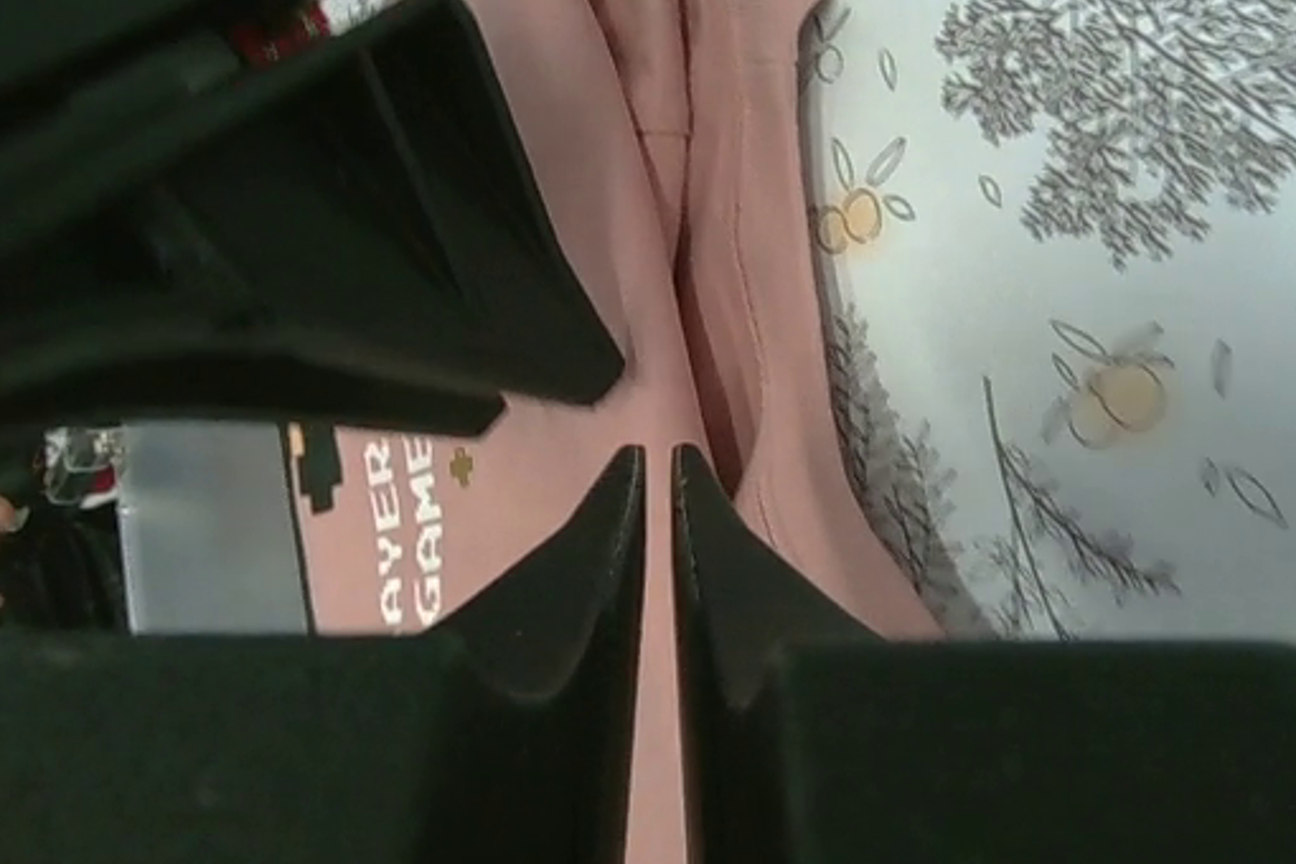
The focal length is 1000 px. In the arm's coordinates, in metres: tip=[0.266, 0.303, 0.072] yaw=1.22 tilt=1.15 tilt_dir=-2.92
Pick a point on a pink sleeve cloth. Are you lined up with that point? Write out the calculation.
Pink sleeve cloth: at (641, 13)
Spot straight below the gripper: (900, 439)
Offset right in the picture: about -0.057 m
Offset up in the picture: about 0.090 m
Picture right, in the arm's axes = (cos(yaw), sin(yaw)) = (cos(1.22), sin(1.22)) = (0.344, 0.939)
Picture up, in the arm's axes = (-sin(yaw), cos(yaw)) = (-0.939, 0.344)
Move = offset right * picture right + offset up * picture up = -0.057 * (0.344, 0.939) + 0.090 * (-0.939, 0.344) = (-0.104, -0.023) m
Target = tip + move = (0.266, 0.303) + (-0.104, -0.023) = (0.162, 0.280) m
Length of the move = sqrt((-0.104)^2 + (-0.023)^2) = 0.107 m
Lined up (within 0.02 m)? 0.107 >= 0.02, so no
